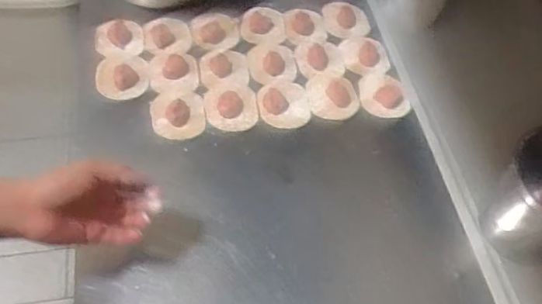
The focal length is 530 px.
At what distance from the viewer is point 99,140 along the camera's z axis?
2.293 feet

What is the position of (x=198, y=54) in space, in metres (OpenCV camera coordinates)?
(-0.112, -0.151, 0.817)

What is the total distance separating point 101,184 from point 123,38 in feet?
1.21

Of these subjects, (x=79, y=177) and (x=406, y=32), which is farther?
(x=406, y=32)

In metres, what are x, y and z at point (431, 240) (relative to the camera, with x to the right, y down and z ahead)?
(0.199, 0.109, 0.657)

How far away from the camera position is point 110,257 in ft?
2.01

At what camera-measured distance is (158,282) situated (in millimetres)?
605

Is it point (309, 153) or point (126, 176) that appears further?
point (309, 153)

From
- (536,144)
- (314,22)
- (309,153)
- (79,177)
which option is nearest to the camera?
(79,177)

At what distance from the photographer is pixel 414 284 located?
630 mm

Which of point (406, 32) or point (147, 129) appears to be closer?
point (147, 129)

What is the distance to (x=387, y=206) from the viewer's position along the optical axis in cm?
68.3

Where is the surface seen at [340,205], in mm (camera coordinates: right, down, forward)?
(90, 70, 683)

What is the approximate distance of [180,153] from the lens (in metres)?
0.70

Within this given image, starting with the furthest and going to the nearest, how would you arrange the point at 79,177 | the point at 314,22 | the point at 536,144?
the point at 314,22
the point at 536,144
the point at 79,177

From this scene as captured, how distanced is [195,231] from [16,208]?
0.728 ft

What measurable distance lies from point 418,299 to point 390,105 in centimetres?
28.7

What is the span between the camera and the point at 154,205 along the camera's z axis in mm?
544

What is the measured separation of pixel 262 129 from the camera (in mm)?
737

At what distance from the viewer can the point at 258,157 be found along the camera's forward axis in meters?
0.71

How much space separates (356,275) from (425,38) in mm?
488

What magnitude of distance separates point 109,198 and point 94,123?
223 millimetres

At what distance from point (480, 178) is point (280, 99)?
41.2 centimetres
